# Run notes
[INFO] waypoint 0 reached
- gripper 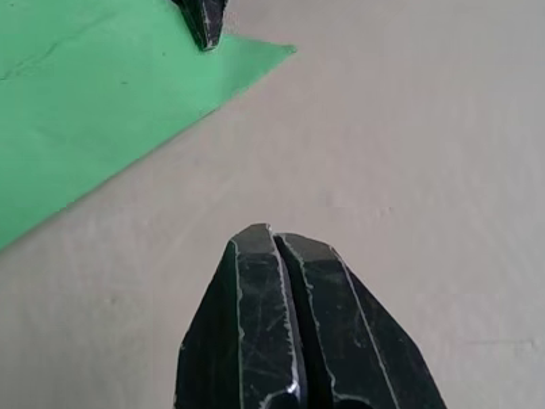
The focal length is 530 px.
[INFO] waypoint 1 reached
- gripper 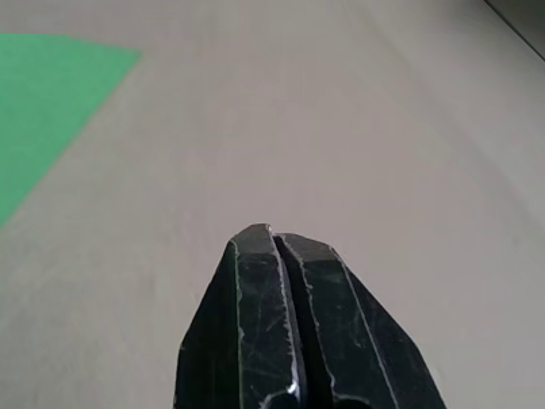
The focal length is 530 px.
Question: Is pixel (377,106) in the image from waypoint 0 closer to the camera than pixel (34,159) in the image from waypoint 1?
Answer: yes

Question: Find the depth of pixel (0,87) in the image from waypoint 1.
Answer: 19.3 centimeters

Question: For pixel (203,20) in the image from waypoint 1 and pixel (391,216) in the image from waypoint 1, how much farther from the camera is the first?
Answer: 3.5 centimeters

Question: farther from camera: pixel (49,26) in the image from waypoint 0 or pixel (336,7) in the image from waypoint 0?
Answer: pixel (336,7) in the image from waypoint 0

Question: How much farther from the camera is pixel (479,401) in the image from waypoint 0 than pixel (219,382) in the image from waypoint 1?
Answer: 6.3 centimeters

